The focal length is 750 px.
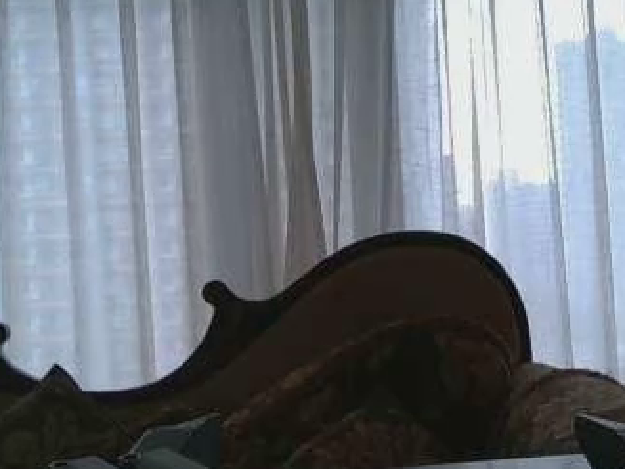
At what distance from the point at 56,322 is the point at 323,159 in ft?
3.345

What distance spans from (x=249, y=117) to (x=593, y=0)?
1.281 metres

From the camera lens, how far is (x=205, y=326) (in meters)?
2.460

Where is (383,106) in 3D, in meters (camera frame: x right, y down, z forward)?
(0.246, -0.436, 2.552)

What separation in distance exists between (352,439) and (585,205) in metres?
1.458

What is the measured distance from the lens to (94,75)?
2507mm

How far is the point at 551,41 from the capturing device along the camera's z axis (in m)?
2.582

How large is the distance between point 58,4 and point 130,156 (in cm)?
54.7

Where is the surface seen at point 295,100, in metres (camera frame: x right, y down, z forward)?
(-0.052, -0.445, 2.514)

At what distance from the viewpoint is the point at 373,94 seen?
8.388ft

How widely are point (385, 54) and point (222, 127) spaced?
607mm

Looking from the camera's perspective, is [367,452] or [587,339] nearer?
[367,452]

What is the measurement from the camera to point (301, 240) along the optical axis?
248.9 cm

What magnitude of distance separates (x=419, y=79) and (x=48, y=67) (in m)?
1.229

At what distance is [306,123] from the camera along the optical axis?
2509 millimetres

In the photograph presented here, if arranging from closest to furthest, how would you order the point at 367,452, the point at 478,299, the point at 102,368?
the point at 367,452 → the point at 478,299 → the point at 102,368

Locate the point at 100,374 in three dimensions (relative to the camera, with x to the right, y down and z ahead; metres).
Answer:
(-0.683, 0.454, 2.457)

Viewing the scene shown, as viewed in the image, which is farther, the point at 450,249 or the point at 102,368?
the point at 102,368

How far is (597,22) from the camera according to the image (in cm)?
259.0

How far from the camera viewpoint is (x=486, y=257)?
1924 millimetres

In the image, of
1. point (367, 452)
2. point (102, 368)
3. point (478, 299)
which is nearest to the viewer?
point (367, 452)

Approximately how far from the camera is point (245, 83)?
251.9 cm
